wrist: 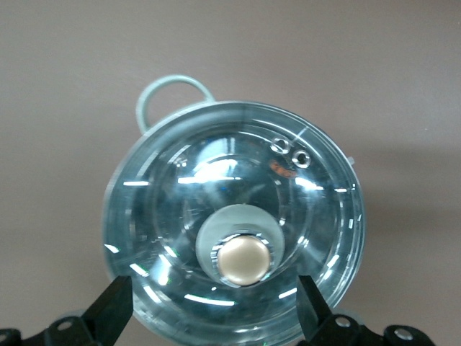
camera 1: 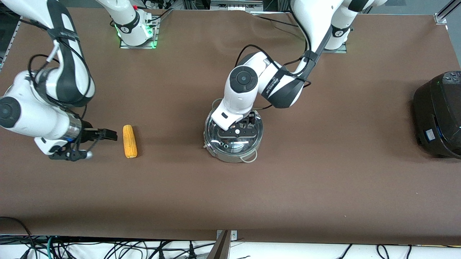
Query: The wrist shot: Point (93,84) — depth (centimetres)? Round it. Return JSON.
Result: {"answer_cm": 36}
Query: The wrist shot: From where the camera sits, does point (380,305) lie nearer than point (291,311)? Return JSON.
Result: {"answer": false}
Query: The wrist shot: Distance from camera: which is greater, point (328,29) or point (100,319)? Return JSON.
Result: {"answer": "point (328,29)"}
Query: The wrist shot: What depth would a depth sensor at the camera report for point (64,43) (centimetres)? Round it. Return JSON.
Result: {"answer_cm": 35}
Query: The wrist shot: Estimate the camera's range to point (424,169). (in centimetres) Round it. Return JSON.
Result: {"answer_cm": 40}
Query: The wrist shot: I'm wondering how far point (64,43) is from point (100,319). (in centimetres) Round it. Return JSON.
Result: {"answer_cm": 36}
